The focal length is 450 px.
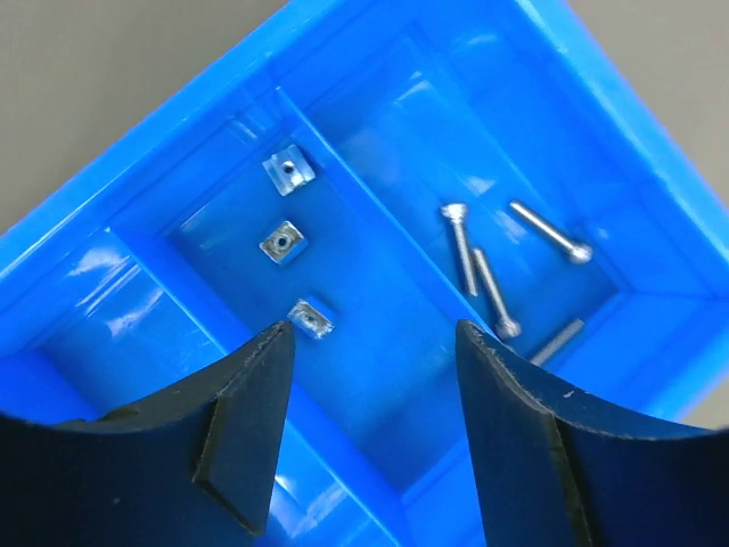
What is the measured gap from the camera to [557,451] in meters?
0.065

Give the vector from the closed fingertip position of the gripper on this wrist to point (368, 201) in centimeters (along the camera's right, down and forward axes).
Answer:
(-0.2, -4.9, 3.3)

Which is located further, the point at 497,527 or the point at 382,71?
the point at 382,71

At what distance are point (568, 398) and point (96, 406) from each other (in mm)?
222

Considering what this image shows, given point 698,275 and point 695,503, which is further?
point 698,275

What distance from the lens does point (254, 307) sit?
22.5 cm

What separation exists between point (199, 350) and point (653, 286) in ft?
0.732

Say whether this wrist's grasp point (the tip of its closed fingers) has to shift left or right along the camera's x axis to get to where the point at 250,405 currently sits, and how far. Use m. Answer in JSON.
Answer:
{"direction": "left", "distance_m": 0.028}

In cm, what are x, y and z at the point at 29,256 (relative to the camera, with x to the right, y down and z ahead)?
(-10.8, -0.5, 13.9)

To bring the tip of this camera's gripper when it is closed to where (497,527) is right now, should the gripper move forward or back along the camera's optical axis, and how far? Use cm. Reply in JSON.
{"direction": "back", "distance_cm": 5.0}

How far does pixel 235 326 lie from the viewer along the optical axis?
0.679 ft

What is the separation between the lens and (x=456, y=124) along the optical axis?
23.3 cm

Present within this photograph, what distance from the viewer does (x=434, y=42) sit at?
0.218 meters

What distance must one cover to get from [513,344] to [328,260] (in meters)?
0.107

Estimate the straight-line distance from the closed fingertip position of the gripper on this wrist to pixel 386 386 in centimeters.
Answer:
9.1

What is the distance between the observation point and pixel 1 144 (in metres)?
0.216

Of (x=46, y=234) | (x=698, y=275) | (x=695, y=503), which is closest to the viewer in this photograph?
(x=695, y=503)

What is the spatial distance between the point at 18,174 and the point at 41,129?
0.082 feet

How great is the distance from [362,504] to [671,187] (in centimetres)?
16.7

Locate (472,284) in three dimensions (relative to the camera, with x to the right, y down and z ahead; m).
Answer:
(0.053, 0.005, 0.230)

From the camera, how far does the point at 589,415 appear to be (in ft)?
0.237

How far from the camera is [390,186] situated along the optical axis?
0.758 ft

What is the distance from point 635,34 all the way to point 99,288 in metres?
0.314

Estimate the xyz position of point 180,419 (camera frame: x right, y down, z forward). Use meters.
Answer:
(-0.029, 0.023, 0.068)

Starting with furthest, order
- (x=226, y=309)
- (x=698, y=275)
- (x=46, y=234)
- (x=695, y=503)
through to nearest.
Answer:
(x=226, y=309), (x=698, y=275), (x=46, y=234), (x=695, y=503)

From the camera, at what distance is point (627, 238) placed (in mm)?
203

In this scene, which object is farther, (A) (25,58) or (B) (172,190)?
(A) (25,58)
